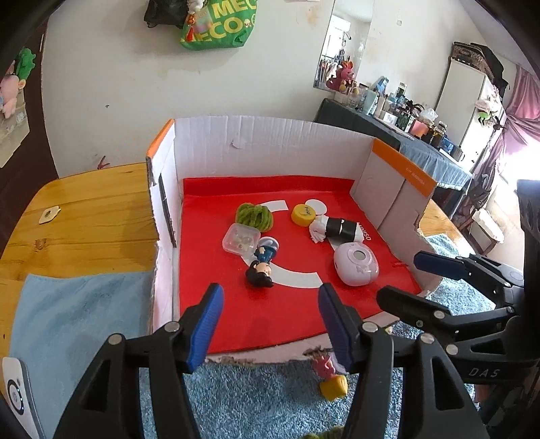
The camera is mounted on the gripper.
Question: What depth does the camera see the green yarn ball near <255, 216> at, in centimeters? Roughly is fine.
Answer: 21 cm from the camera.

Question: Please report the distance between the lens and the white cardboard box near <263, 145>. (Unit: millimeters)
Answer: Close to 239 mm.

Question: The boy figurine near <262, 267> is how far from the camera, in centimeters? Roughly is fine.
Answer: Depth: 17 cm.

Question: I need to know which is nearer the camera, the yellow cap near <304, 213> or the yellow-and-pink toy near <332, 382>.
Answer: The nearer one is the yellow-and-pink toy.

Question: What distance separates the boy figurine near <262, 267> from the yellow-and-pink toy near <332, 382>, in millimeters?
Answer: Close to 111 mm.

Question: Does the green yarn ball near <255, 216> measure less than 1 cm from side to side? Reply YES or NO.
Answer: NO.

